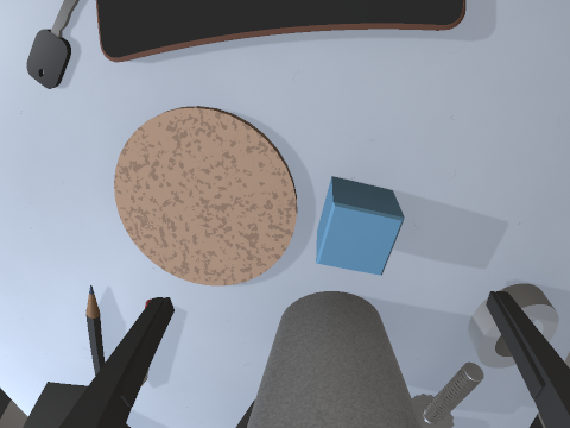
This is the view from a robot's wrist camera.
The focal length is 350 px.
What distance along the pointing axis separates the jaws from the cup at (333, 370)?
The approach depth from the fingertips to the cup at (333, 370) is about 0.9 cm.
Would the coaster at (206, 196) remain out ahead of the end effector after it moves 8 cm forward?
no
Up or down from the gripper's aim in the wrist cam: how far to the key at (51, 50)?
To bring the jaws onto the key at (51, 50) vertically in the wrist view, the gripper should travel 8.4 cm up.
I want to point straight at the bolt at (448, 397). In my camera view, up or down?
Seen from the hand camera, aiming at the bolt at (448, 397) calls for a shift down.
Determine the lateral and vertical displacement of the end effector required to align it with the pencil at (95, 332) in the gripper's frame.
The sideways and vertical offset from the gripper's axis to the pencil at (95, 332) is 15.2 cm to the left and 8.1 cm down.
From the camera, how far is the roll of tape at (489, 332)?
The camera is separated from the roll of tape at (489, 332) by 17.2 cm.
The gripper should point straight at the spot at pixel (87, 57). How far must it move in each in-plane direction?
The end effector points straight at the spot at pixel (87, 57) after shifting 10.7 cm to the left and 7.6 cm up.
